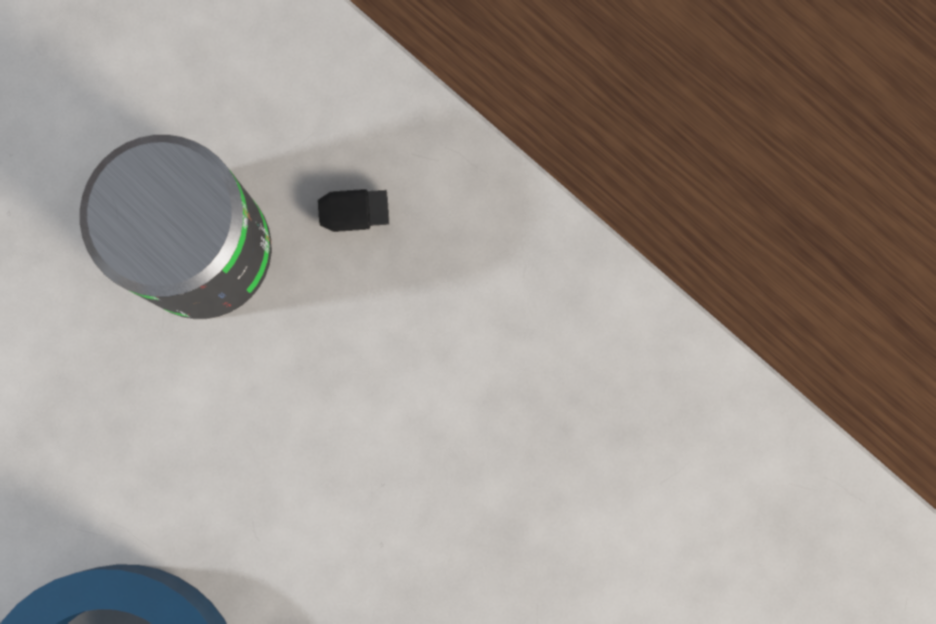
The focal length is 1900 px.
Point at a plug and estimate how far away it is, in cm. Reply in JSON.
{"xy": [353, 210], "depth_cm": 87.1}
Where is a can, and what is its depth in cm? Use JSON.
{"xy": [175, 227], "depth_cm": 76.1}
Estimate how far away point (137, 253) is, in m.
0.76
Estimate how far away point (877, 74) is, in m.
1.64
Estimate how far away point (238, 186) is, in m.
0.77
